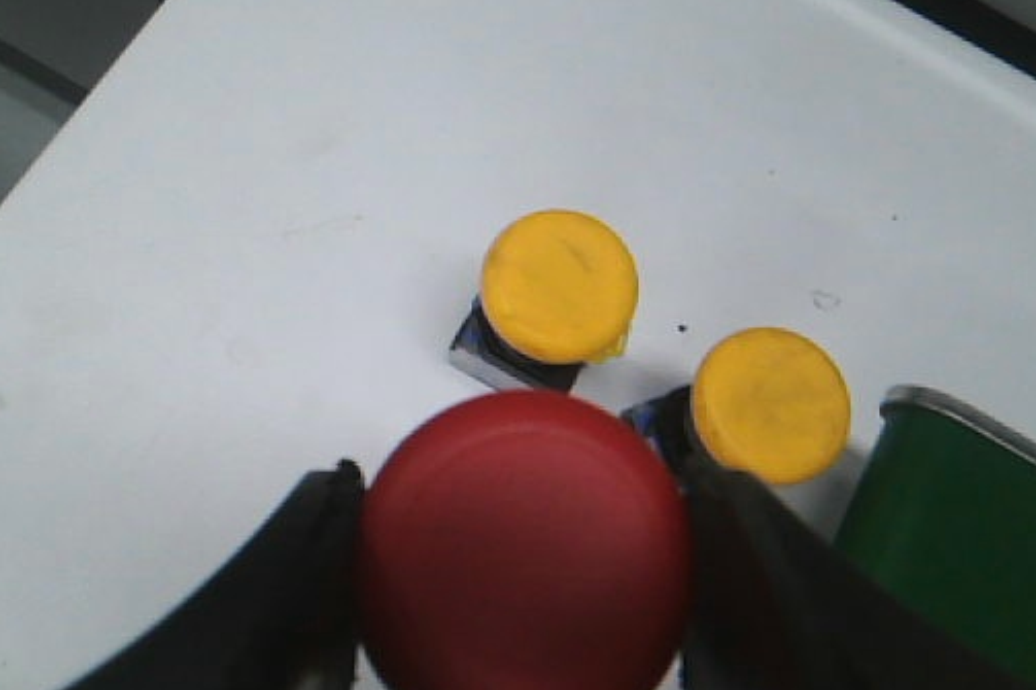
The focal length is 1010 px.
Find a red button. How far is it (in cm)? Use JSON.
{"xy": [524, 563], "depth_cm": 11.1}
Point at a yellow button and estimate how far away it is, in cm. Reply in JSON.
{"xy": [561, 270], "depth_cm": 23.9}
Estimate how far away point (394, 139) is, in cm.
32.1
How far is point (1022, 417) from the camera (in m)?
0.325
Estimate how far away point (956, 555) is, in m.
0.237
